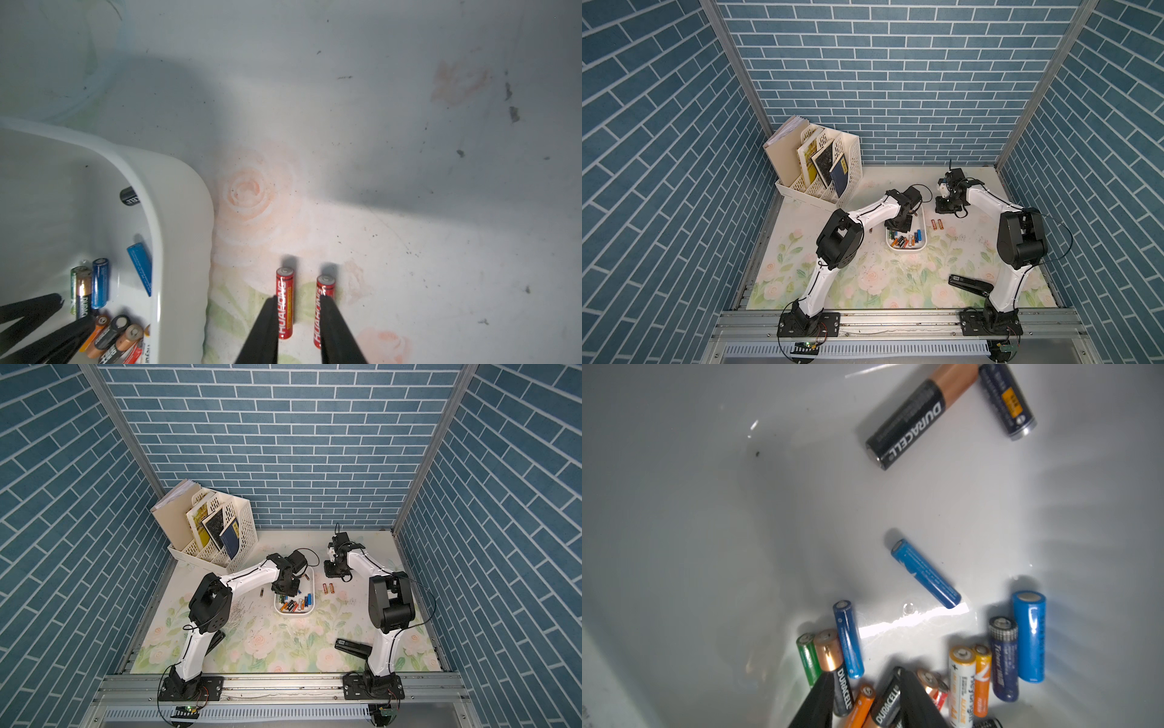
To be in line with the black Duracell located at (887, 705), the fingertips should slide 12 millimeters right.
The forward offset of the black Duracell located at (887, 705) from the gripper's fingertips along the gripper's pointing direction is 9 millimeters.
